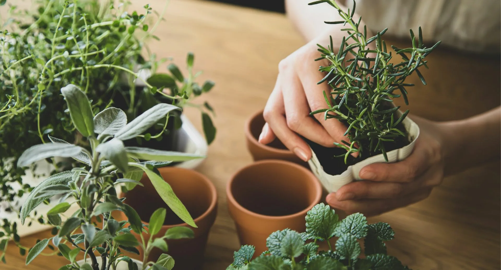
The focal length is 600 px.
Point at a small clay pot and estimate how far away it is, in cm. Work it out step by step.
Pixel: (271, 200)
Endpoints: (235, 221), (313, 175)
Apparent size = sqrt((313 - 235)**2 + (221 - 175)**2) = 91 px
Real size ~ 8.5 cm
Depth = focal length * real size / apparent size = 600 * 8.5 / 91 = 56.0 cm
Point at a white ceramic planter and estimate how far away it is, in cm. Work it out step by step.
Pixel: (356, 168)
Endpoints: (320, 181), (418, 135)
Apparent size = sqrt((418 - 320)**2 + (181 - 135)**2) = 108 px
Real size ~ 9.4 cm
Depth = focal length * real size / apparent size = 600 * 9.4 / 108 = 52.2 cm
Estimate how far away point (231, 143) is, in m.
0.688
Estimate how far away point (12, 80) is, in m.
0.491
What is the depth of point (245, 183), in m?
0.560
